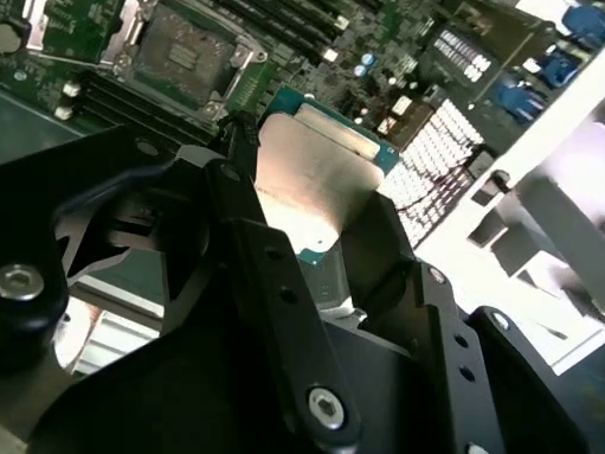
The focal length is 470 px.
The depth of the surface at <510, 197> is 419 millimetres.
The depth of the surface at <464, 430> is 74 millimetres.
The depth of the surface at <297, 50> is 326 millimetres.
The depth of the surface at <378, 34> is 323 millimetres.
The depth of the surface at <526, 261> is 411 millimetres.
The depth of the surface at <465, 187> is 227 millimetres.
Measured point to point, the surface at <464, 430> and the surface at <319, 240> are 95 millimetres apart.
